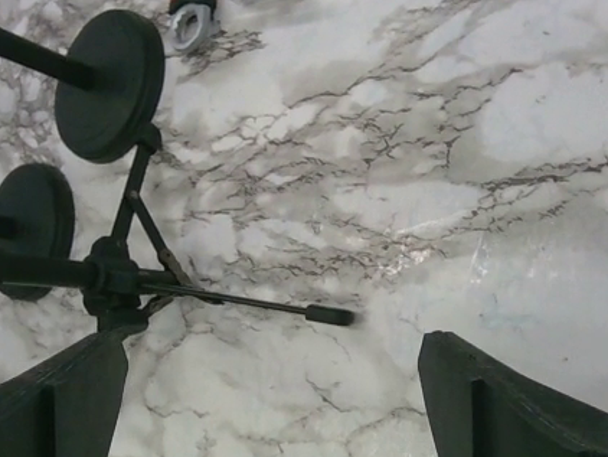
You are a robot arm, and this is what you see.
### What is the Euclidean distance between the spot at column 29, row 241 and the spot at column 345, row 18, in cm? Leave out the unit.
28.3

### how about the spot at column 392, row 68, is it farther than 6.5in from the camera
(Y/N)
Y

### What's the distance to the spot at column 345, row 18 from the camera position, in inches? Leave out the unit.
12.1

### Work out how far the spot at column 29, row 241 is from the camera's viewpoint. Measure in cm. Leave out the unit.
42.2

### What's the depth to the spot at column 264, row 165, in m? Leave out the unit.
0.323

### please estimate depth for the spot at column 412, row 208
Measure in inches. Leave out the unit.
10.5

